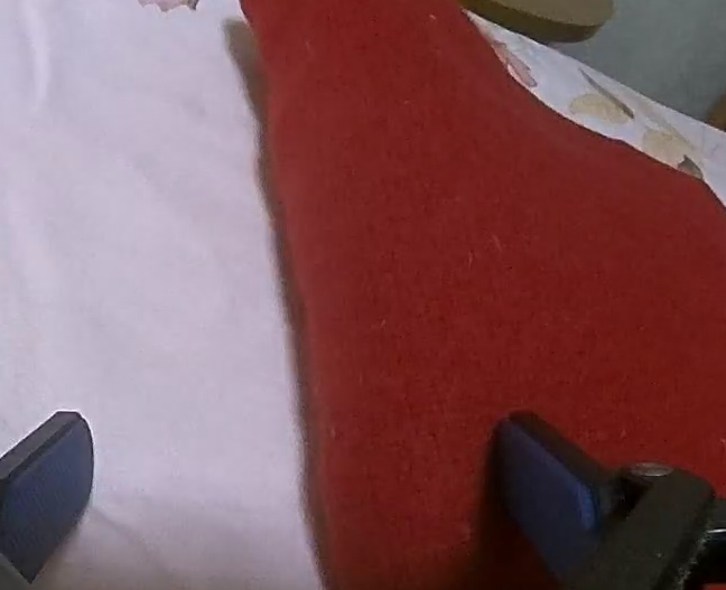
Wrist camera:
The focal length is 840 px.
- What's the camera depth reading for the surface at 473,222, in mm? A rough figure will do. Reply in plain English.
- Roughly 181 millimetres.
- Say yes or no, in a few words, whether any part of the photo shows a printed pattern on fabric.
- Yes, a leaf-like print.
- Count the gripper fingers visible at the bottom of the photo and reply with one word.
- Two
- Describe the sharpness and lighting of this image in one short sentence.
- The image is slightly soft and grainy, with dim indoor lighting.
